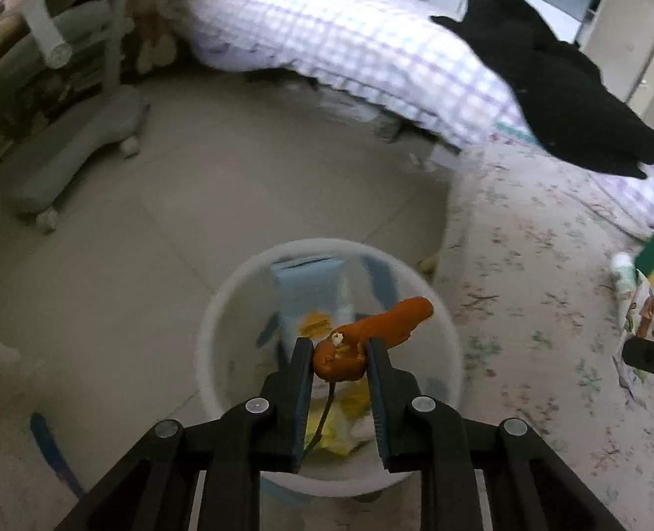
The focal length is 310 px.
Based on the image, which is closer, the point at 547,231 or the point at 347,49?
the point at 547,231

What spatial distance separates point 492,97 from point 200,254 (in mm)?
624

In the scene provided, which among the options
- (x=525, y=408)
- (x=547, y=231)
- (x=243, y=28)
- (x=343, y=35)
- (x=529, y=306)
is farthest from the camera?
(x=243, y=28)

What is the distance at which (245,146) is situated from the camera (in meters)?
0.781

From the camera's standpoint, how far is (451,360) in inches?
8.08

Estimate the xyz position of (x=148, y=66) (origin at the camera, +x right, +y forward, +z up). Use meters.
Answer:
(-0.784, 0.937, 0.857)

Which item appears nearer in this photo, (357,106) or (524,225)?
(524,225)

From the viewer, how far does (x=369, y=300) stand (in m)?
0.283

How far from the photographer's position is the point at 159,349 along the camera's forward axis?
0.459 meters

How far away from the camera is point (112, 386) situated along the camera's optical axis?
0.404 metres

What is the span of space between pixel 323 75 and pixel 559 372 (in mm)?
717

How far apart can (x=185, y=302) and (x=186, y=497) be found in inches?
20.26

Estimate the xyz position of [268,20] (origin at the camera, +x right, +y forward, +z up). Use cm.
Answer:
(-16.2, 59.6, 64.3)

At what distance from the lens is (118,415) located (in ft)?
1.239

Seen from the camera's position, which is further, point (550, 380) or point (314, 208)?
point (314, 208)

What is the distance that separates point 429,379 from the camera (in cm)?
22.6

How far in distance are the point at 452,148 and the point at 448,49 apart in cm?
42.3

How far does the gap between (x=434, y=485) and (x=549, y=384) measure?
0.697ft

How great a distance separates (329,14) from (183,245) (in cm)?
61.3

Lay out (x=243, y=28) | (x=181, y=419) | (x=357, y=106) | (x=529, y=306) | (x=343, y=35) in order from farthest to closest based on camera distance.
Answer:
(x=357, y=106)
(x=243, y=28)
(x=343, y=35)
(x=181, y=419)
(x=529, y=306)

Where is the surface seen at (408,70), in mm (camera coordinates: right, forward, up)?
(147, 474, 369)

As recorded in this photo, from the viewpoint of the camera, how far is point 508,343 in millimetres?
204

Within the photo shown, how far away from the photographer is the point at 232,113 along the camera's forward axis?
0.876 m
